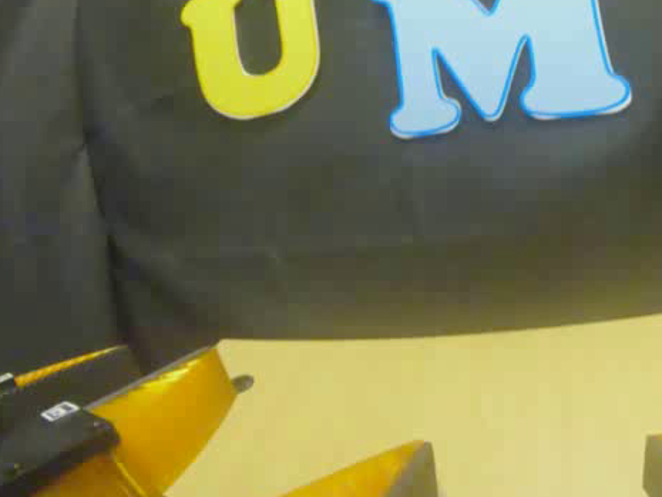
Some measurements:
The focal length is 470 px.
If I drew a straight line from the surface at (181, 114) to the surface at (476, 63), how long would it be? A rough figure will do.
about 52 cm
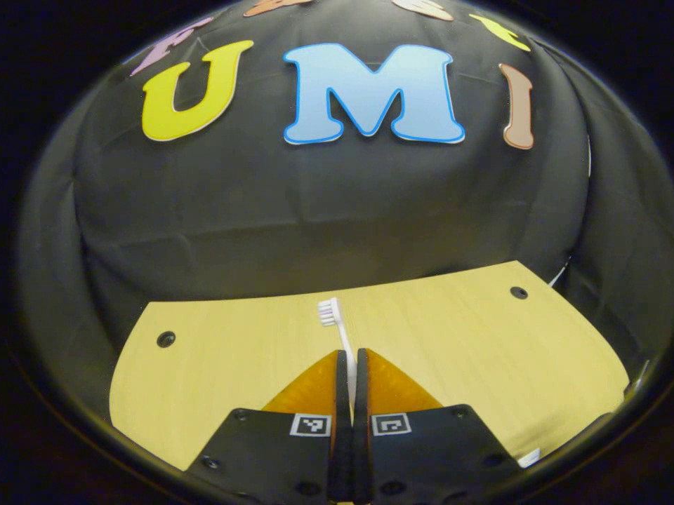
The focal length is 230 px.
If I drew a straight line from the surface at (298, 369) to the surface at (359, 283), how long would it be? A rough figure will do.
about 29 cm
